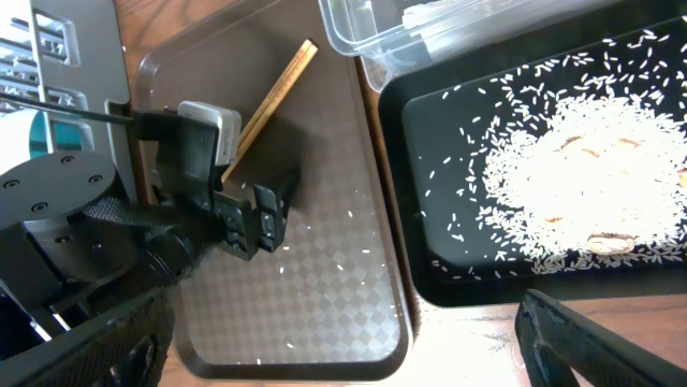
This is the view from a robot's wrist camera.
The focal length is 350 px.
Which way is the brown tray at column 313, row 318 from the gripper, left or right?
left
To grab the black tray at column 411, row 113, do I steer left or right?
right
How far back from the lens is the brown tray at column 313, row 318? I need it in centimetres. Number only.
35.8
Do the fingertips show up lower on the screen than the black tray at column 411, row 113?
yes
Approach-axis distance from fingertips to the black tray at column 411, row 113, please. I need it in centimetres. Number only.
24.6
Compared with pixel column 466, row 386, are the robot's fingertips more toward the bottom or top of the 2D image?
top
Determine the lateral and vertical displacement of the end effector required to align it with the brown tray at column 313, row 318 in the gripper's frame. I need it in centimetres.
left 2.8; down 19.6
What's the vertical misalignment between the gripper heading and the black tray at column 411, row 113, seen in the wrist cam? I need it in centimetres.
up 0.5
